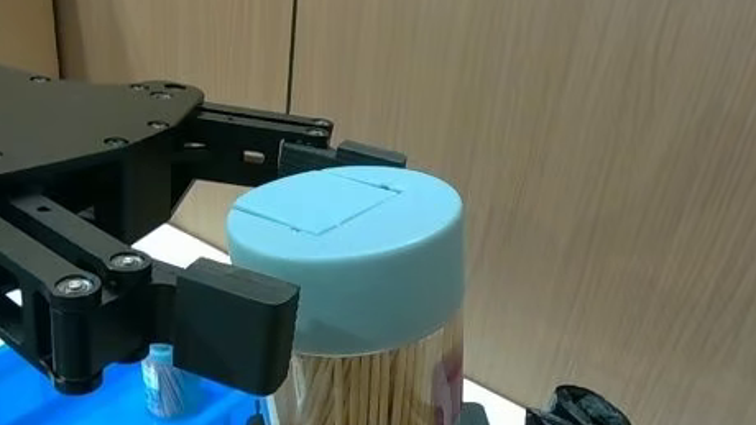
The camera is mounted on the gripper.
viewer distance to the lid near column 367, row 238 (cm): 10.9
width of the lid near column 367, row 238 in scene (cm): 4.1
